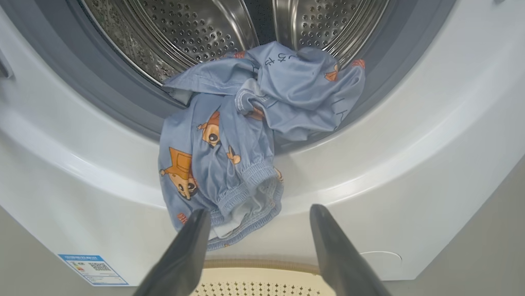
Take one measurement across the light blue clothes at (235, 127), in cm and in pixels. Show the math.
True size ≈ 19.8 cm
Edge pixels: (171, 220), (291, 49)
Apparent size = √((291 - 171)² + (220 - 49)²) = 209 px
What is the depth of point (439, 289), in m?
0.413
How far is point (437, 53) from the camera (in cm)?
18.1
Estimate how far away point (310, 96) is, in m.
0.208
